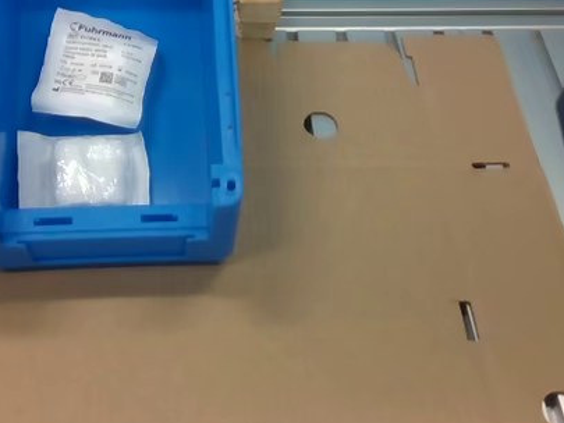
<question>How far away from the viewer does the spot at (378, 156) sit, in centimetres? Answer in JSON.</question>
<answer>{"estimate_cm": 61}</answer>
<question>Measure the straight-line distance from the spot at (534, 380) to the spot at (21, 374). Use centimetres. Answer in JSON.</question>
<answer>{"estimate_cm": 30}</answer>
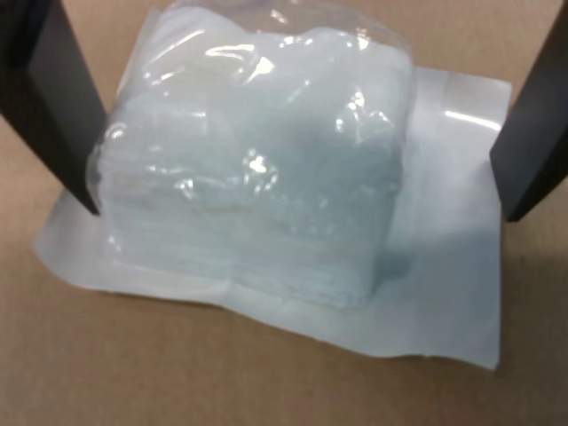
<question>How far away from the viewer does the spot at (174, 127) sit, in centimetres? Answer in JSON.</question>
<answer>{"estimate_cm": 9}</answer>
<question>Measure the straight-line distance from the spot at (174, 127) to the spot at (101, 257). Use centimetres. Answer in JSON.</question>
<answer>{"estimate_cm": 4}</answer>
